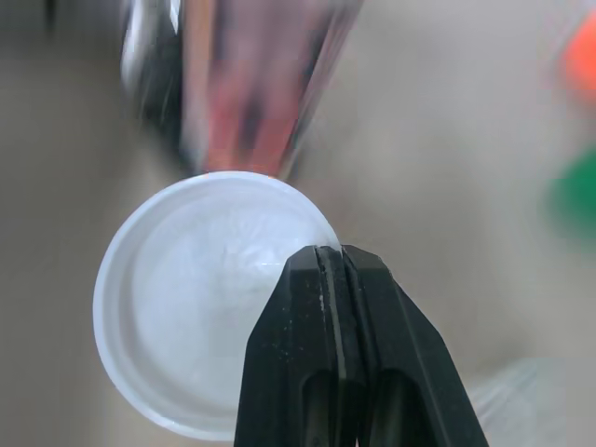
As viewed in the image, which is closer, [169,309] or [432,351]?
[432,351]

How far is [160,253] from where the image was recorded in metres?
0.100

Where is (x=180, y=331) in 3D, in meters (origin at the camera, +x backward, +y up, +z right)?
(-0.097, -0.029, -0.032)

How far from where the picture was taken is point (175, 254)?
101mm

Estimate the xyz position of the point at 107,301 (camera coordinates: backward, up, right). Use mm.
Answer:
(-90, -20, -48)

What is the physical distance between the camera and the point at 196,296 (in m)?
0.101

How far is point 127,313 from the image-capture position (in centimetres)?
9.3

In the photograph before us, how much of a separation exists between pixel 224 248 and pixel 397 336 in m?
0.059

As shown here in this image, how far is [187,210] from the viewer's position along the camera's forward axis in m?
0.101

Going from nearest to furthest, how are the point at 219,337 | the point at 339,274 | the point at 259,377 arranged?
the point at 259,377, the point at 339,274, the point at 219,337

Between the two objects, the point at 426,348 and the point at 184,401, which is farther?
the point at 184,401

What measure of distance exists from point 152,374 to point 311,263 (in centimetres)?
5.0

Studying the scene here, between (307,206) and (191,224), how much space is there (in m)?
0.033

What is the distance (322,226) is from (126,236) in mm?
52

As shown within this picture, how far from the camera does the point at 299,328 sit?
0.061 meters

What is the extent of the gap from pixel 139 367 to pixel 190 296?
0.021m

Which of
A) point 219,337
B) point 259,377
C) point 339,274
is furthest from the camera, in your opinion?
point 219,337

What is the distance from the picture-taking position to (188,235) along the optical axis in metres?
0.102

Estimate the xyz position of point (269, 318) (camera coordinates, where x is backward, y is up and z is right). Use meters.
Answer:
(-0.067, -0.018, -0.006)

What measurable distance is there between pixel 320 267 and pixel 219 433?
47mm

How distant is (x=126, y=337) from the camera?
0.091 meters

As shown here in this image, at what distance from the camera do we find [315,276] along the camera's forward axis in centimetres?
7.5
